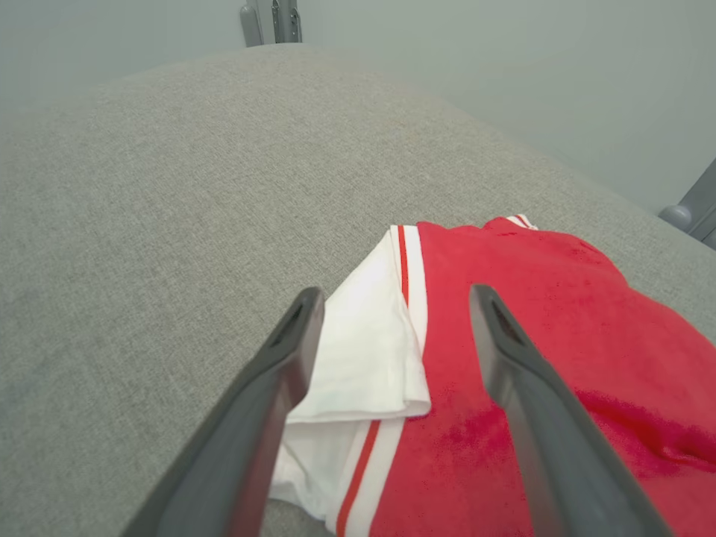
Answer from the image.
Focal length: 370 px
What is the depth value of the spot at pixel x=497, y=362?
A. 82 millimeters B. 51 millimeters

A.

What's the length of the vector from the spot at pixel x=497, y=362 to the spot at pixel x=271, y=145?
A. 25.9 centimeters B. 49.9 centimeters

A.

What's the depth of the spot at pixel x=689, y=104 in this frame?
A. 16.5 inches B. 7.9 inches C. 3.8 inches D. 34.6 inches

A.

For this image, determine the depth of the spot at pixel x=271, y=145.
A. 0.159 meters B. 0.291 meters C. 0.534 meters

B.

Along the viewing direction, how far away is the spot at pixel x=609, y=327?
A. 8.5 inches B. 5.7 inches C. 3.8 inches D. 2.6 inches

B.

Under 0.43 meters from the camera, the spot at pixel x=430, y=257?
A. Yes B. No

A.

